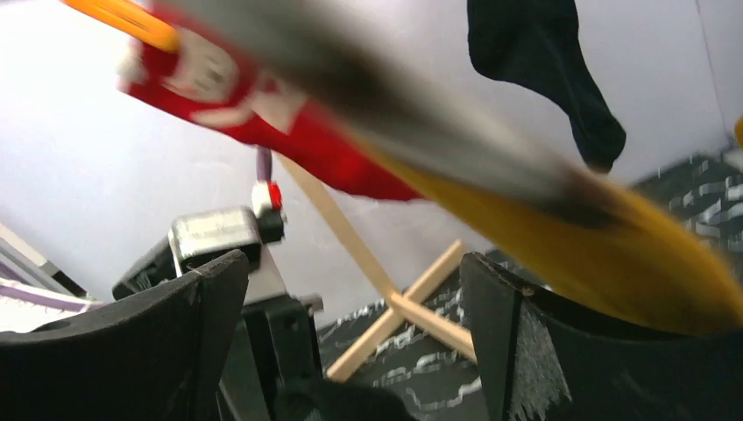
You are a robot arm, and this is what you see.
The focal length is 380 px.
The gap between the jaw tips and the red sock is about 15 centimetres.
